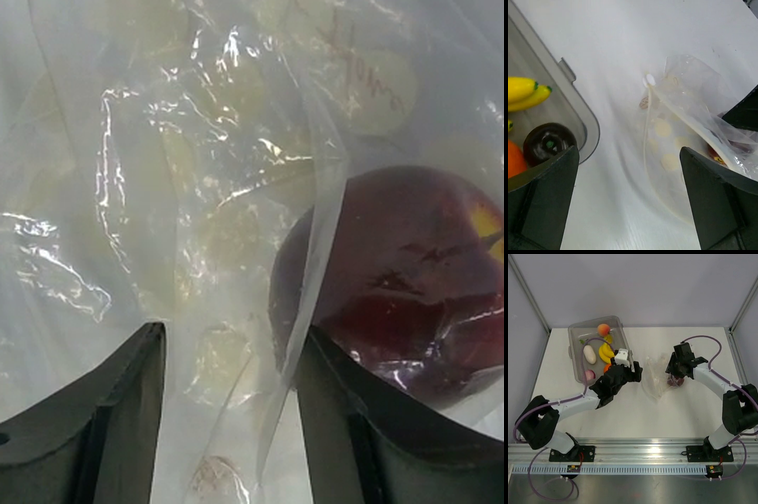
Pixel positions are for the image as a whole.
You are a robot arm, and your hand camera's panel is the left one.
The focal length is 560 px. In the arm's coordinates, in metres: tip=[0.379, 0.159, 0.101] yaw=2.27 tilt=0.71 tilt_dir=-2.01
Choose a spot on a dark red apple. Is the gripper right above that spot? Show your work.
Dark red apple: pixel (413, 274)
Spot straight below the gripper: (304, 263)
Offset right in the image ~ 0.046 m
Offset up in the image ~ 0.013 m
Image right, in the arm's axes = (cos(yaw), sin(yaw)) = (cos(2.27), sin(2.27)) = (-0.644, 0.765)
Image up, in the arm's axes = (-sin(yaw), cos(yaw)) = (-0.765, -0.644)
Move = offset right * image right + offset up * image up = 0.046 * (-0.644, 0.765) + 0.013 * (-0.765, -0.644) = (-0.040, 0.027) m
Target = tip + move = (0.379, 0.159) + (-0.040, 0.027) = (0.339, 0.186) m
Distance to move = sqrt((-0.040)**2 + 0.027**2) = 0.048 m
Lined up (within 0.02 m)? 0.048 >= 0.02, so no
